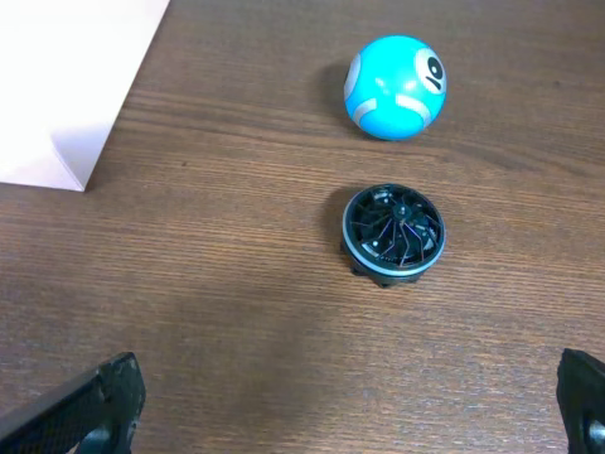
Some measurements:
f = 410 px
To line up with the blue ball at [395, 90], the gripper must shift right.
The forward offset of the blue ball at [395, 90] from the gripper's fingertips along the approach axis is 6.4 inches.
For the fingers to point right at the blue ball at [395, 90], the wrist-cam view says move up.
